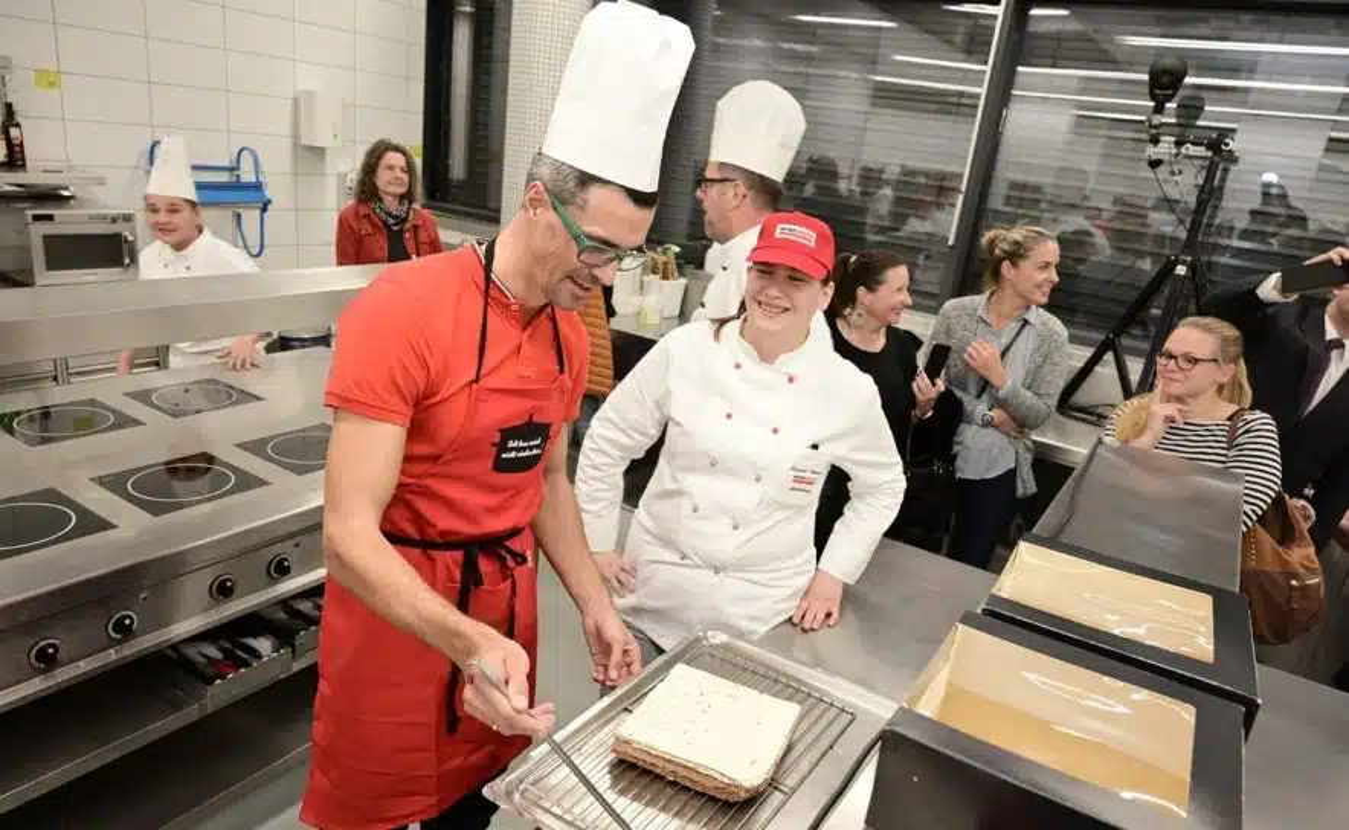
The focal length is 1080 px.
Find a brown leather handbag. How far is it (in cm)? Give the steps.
Location: (1279, 568)
Endpoints: (1242, 409), (1291, 641)
Size in pixels = √((1291 − 1242)² + (641 − 409)²) = 237 px
Actual size ≈ 51.6 cm
Distance from the camera = focal length × actual size ÷ size in pixels = 1080 × 51.6 ÷ 237 = 235.1 cm
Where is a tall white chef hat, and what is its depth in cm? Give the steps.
Location: (759, 128)
Endpoints: (756, 81), (760, 174)
Size in pixels = √((760 − 756)² + (174 − 81)²) = 93 px
Actual size ≈ 24.7 cm
Distance from the camera = focal length × actual size ÷ size in pixels = 1080 × 24.7 ÷ 93 = 286.8 cm
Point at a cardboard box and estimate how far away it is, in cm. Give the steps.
Location: (1133, 617)
Endpoints: (1004, 568), (1255, 662)
Size in pixels = √((1255 − 1004)² + (662 − 568)²) = 268 px
Actual size ≈ 33.3 cm
Distance from the camera = focal length × actual size ÷ size in pixels = 1080 × 33.3 ÷ 268 = 134.2 cm
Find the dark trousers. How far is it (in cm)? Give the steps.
Location: (981, 517)
Endpoints: (965, 562), (1007, 470)
Size in pixels = √((1007 − 965)² + (562 − 470)²) = 101 px
Actual size ≈ 28.4 cm
Distance from the camera = focal length × actual size ÷ size in pixels = 1080 × 28.4 ÷ 101 = 303.7 cm
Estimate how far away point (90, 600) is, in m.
1.788
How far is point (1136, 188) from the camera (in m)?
3.613
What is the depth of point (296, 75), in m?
4.572
